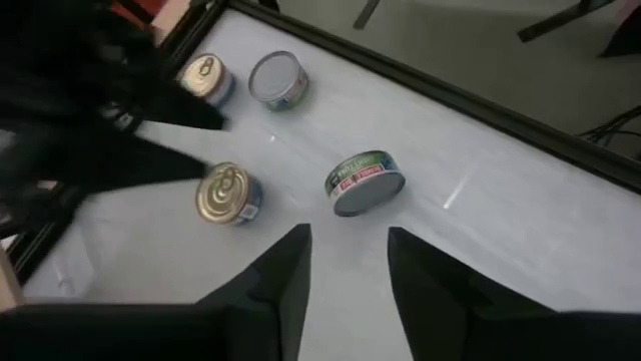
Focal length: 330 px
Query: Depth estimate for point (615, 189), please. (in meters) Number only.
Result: 0.312
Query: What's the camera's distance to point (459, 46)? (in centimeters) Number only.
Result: 132.6
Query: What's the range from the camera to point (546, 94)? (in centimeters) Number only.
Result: 113.6
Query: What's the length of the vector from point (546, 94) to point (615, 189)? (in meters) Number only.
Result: 1.018
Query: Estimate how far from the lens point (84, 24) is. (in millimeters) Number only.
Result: 200
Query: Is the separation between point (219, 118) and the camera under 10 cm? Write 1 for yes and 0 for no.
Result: 0
